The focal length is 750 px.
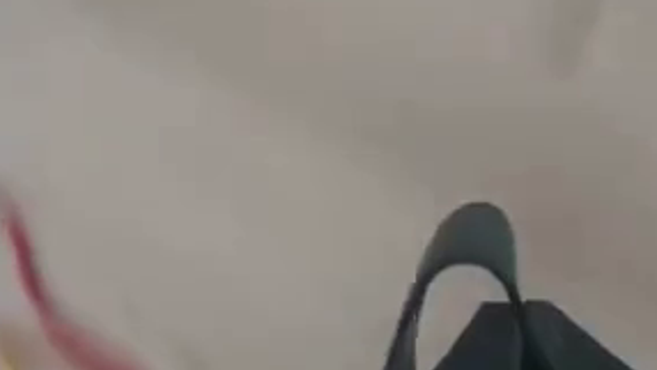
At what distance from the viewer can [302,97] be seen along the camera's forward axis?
0.187 metres

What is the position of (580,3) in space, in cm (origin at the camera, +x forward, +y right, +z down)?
(16.7, 5.8, -4.2)

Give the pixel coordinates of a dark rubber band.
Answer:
[449,274]

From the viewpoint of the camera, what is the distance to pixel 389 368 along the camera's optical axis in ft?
0.596

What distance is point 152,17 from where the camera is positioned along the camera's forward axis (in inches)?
7.82

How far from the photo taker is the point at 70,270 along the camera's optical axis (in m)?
0.205

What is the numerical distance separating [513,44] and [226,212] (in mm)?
82

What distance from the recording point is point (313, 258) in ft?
0.609

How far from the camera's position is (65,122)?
206 mm

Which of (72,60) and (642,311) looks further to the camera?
(72,60)

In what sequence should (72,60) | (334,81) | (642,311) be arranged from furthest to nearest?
(72,60)
(334,81)
(642,311)

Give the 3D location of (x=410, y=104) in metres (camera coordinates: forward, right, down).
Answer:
(0.179, 0.020, -0.019)

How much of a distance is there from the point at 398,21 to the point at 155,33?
0.063m

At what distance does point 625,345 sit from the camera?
0.163 meters

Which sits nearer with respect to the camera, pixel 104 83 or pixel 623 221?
pixel 623 221

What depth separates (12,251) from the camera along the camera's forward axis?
0.210 m

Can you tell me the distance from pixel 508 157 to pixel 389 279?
41mm
